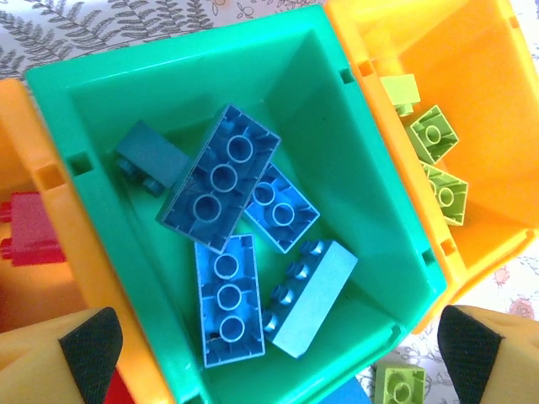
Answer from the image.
The lateral correction needed for the blue lego located at (301,302) is to the right.
To bring the tool in line with the orange bin located at (463,48), nudge it right.
